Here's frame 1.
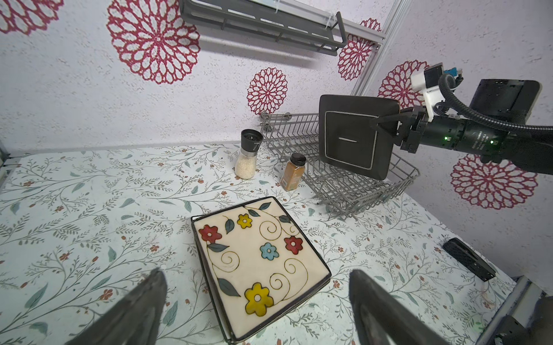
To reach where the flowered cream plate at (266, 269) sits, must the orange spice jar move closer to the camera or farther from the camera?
Closer.
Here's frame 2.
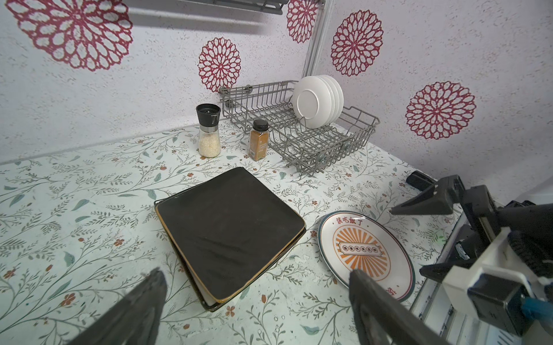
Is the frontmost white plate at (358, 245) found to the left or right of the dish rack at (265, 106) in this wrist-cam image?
Right.
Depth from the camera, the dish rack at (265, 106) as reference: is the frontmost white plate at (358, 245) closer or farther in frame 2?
Closer.
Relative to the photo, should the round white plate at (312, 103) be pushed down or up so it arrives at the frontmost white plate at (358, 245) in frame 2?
Down.
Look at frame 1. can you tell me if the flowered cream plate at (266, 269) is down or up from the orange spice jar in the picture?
Down.
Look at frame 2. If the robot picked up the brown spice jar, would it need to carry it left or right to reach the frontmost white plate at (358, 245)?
Right.
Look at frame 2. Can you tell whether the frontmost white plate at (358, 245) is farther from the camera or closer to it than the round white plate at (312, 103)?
Closer.
